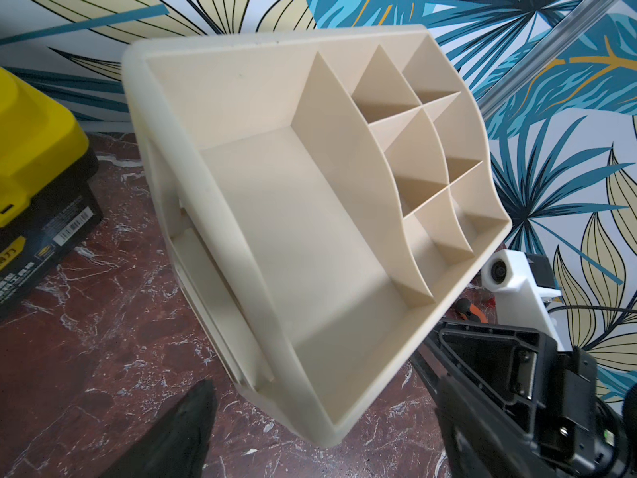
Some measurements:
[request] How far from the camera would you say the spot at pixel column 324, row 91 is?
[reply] About 15.7 centimetres.
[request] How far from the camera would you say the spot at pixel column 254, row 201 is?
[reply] About 16.0 centimetres.
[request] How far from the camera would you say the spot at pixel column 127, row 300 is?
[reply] About 31.0 centimetres.
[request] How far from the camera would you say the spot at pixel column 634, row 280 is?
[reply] About 48.2 centimetres.
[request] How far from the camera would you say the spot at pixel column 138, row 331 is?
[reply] About 30.4 centimetres.
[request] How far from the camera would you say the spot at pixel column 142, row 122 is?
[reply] About 10.2 centimetres.
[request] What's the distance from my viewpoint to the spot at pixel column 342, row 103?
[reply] About 15.1 centimetres.
